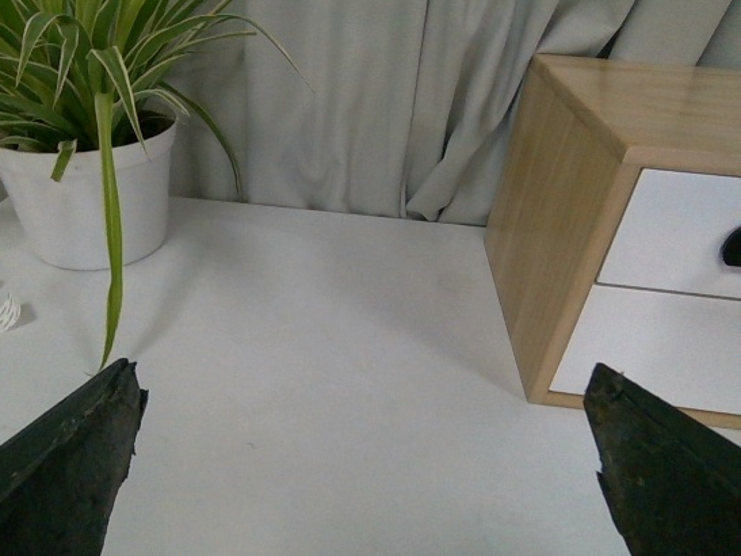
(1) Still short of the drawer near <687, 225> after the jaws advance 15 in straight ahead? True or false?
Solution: False
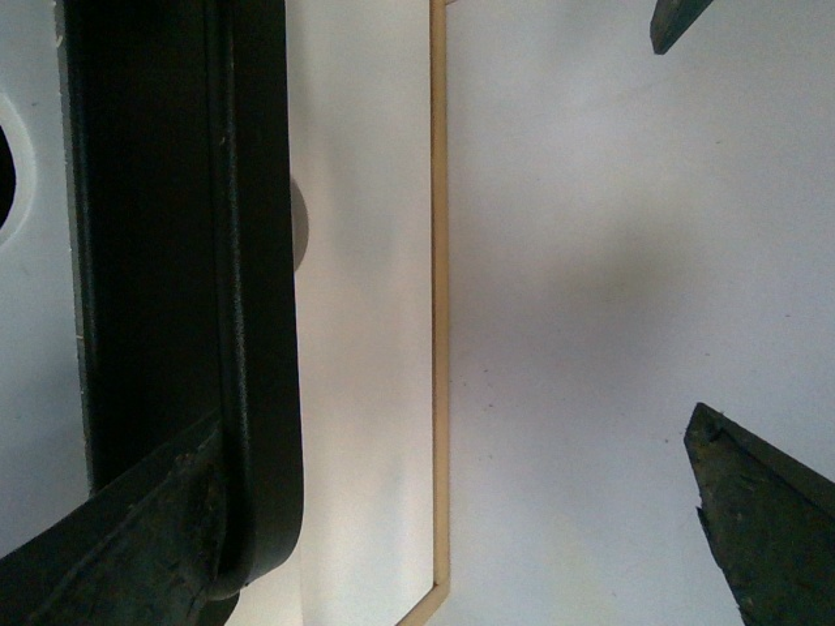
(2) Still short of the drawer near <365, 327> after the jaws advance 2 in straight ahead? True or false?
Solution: True
